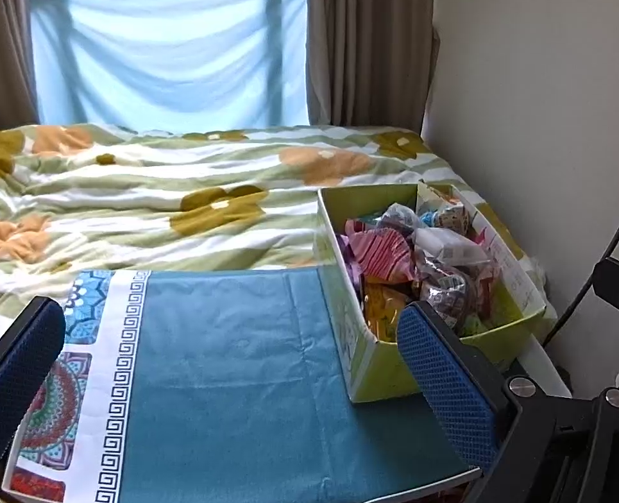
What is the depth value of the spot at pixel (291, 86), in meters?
1.669 m

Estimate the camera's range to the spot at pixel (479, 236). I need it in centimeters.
58.6 cm

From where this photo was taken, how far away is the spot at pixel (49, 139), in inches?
45.7 in

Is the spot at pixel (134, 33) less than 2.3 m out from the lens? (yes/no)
yes

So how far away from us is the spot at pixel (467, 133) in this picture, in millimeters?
1381 mm

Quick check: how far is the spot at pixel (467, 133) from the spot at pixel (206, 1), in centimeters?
117.7 cm

